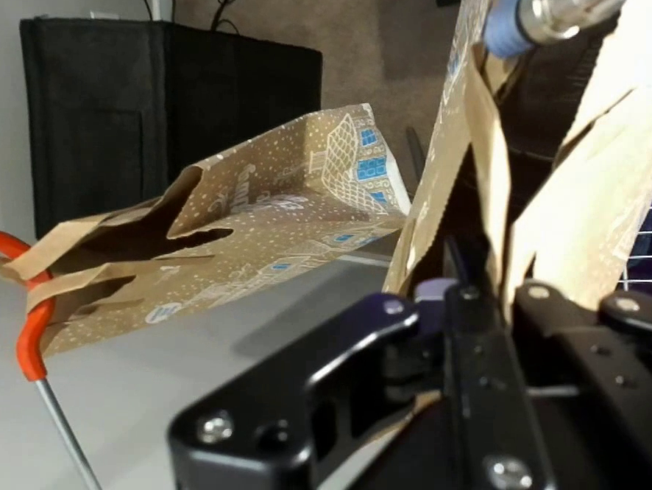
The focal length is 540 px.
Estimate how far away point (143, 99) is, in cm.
131.5
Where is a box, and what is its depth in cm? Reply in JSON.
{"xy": [95, 128], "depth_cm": 142.0}
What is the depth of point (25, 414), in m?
0.929
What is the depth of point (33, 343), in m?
0.433
